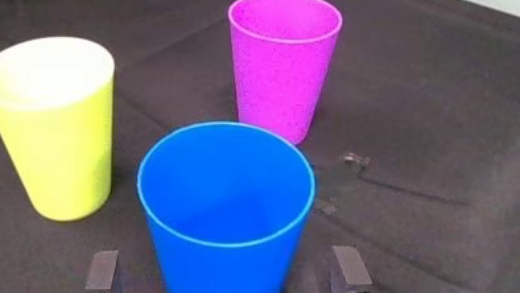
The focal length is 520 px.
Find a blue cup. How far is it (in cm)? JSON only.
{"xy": [223, 186], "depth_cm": 23.1}
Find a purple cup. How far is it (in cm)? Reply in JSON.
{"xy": [283, 87], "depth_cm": 29.0}
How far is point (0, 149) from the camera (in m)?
0.327
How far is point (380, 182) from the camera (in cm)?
30.0
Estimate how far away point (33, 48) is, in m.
0.268
